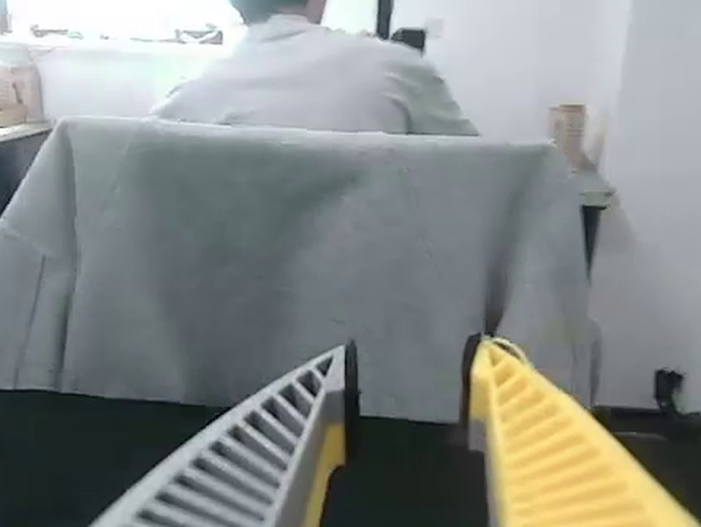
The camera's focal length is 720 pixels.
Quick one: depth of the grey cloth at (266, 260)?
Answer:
65.1 cm
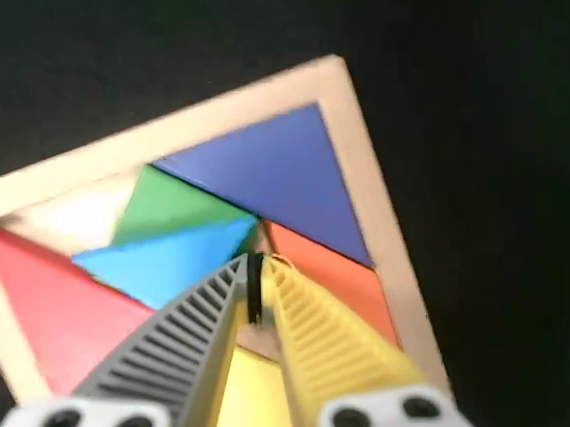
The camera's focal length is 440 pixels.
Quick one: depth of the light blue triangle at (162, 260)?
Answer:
12.3 cm
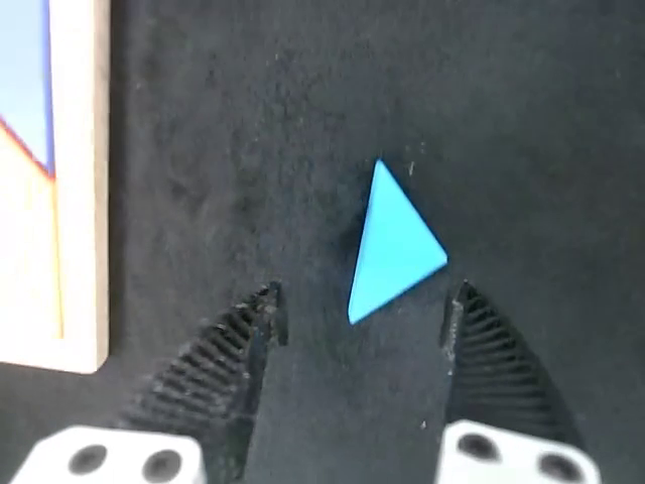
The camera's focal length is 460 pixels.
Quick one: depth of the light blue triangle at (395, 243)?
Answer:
13.3 cm
